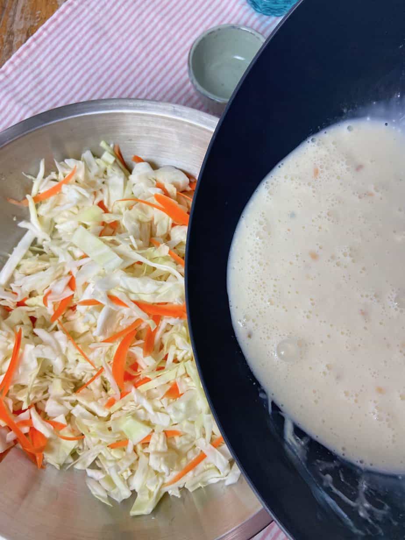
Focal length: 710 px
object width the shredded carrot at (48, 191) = 0.7 centimetres
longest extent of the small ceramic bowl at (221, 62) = 7.6 centimetres
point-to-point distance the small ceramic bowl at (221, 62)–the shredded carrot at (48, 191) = 20.2 centimetres
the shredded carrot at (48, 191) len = 5.9 centimetres
